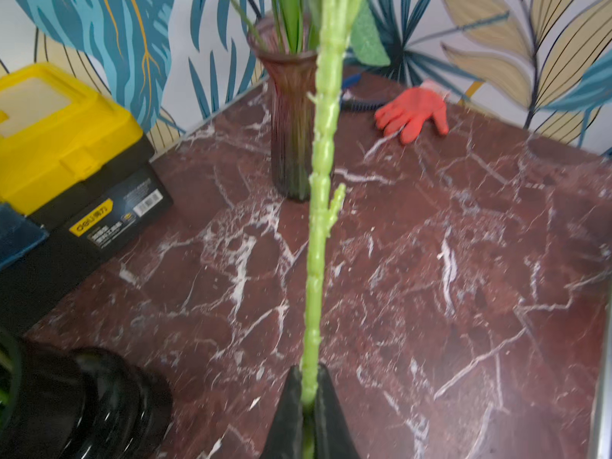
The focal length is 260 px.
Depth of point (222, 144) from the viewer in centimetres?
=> 51.3 centimeters
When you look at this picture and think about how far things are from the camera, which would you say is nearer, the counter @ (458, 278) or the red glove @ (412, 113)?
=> The counter
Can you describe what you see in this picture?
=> A long green stem rises from between dark gripper jaws above a reddish-brown marble surface, with a glass vase, a toolbox, a small red hand-shaped object and a dark rounded object around it, and leaf-patterned wall covering behind.
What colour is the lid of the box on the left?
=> Yellow
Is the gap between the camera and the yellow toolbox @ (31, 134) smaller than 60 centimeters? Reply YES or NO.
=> YES
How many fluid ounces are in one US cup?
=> 8 fluid ounces
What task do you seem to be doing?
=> I seem to be handling a green plant stem, perhaps to arrange it in a vase.
